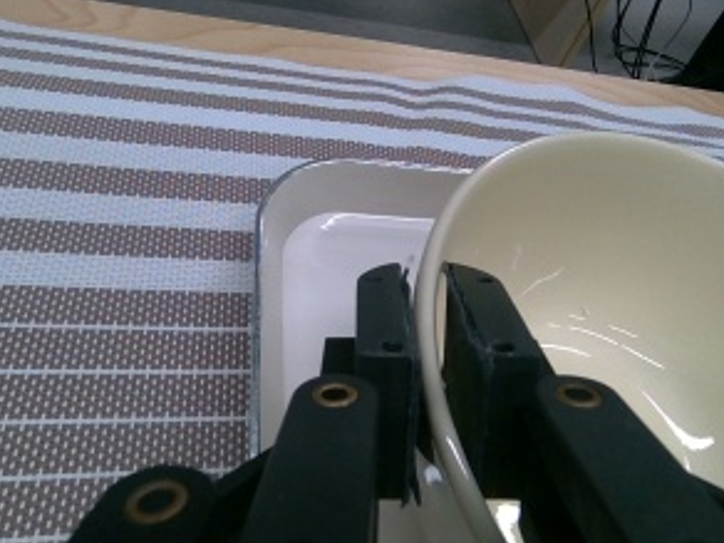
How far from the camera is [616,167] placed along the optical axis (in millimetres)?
123

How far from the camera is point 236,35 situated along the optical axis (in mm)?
263

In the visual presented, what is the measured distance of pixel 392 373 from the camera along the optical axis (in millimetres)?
75

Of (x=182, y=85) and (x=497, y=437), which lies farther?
(x=182, y=85)

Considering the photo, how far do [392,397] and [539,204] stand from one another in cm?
7.3

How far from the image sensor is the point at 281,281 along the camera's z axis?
16.1 centimetres

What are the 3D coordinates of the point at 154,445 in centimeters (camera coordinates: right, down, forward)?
(-4.9, 4.1, 12.7)

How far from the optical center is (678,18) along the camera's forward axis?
1.416 metres

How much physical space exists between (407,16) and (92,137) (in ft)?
4.708

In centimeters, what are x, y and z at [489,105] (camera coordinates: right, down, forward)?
(6.1, -7.9, 25.5)

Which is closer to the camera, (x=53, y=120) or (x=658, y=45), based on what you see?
(x=53, y=120)

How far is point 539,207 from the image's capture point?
12.9 centimetres

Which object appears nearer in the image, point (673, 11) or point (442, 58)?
point (442, 58)

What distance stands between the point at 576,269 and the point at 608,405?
8.7 centimetres

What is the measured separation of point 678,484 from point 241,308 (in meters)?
0.122

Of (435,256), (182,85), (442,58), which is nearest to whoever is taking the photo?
(435,256)

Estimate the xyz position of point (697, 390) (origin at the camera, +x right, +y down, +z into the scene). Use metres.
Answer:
(0.088, 0.031, 0.138)

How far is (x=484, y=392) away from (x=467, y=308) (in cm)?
1.7

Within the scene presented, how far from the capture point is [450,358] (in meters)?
0.087

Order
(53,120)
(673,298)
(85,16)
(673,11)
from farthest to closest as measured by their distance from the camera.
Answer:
1. (673,11)
2. (85,16)
3. (53,120)
4. (673,298)

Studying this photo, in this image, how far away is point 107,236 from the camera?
15.8 centimetres

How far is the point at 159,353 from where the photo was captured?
141 millimetres

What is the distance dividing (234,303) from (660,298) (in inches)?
4.61
